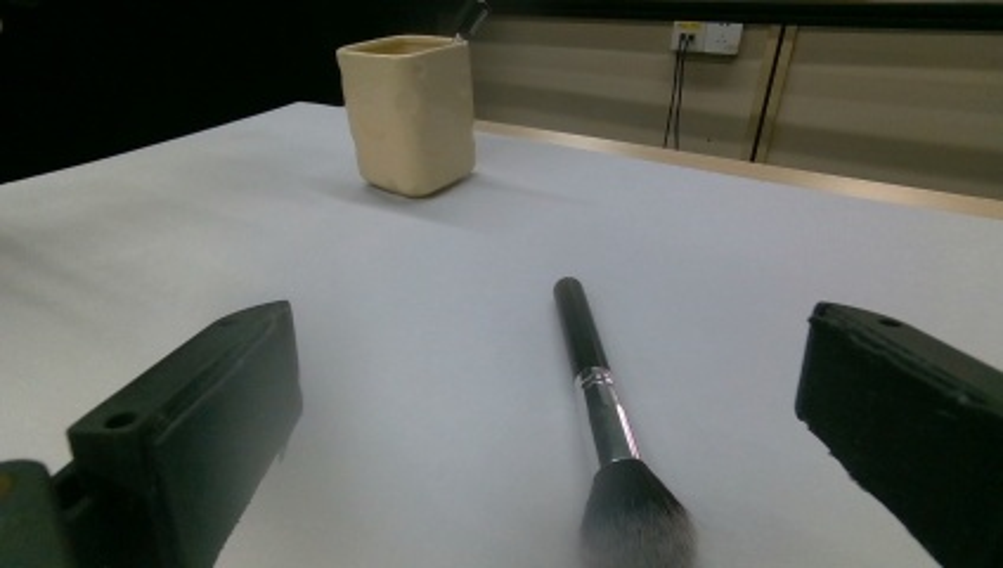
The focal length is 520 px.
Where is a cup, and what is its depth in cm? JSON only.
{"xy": [405, 72], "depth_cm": 35.4}
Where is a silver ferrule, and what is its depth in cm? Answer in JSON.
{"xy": [604, 408], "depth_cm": 19.9}
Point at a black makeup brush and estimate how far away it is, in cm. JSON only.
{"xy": [635, 524], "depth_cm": 15.0}
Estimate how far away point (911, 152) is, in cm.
125.9
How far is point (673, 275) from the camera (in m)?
0.305
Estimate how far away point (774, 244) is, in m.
0.332
